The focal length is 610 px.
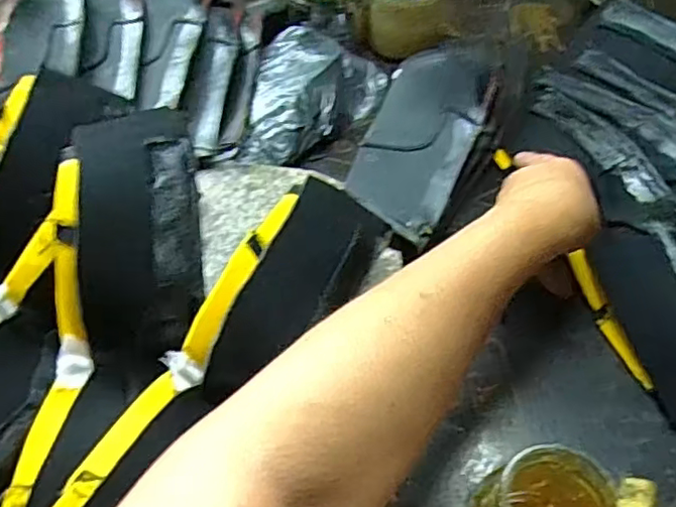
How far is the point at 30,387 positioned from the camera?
33.9cm

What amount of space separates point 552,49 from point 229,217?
0.413 metres

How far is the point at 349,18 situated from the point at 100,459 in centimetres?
49.6

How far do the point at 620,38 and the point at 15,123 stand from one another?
0.515 metres

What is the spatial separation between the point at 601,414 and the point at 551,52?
1.414ft

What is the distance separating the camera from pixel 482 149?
1.659ft

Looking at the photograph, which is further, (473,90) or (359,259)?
(473,90)

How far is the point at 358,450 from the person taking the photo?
0.742 ft

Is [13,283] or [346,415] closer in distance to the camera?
[346,415]

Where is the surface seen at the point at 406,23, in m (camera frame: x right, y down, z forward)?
(0.070, -0.238, 0.630)

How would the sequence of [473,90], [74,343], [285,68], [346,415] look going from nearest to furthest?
[346,415] < [74,343] < [473,90] < [285,68]

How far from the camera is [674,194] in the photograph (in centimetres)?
43.6

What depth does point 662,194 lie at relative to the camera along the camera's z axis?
1.443 feet

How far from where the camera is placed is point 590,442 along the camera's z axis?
357 mm

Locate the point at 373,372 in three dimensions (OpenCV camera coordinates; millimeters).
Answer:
(14, 46, 235)

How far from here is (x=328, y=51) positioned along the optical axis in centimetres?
57.8

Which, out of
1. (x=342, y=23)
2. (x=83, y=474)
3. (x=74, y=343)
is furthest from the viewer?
(x=342, y=23)

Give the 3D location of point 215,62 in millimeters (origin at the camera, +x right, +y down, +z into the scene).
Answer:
(-110, -172, 550)

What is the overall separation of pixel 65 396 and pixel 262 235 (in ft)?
0.469

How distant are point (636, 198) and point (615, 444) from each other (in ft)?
0.608

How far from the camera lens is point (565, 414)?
37.3 centimetres

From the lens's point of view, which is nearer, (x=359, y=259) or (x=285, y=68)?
(x=359, y=259)

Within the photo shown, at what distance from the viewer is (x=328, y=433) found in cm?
21.8
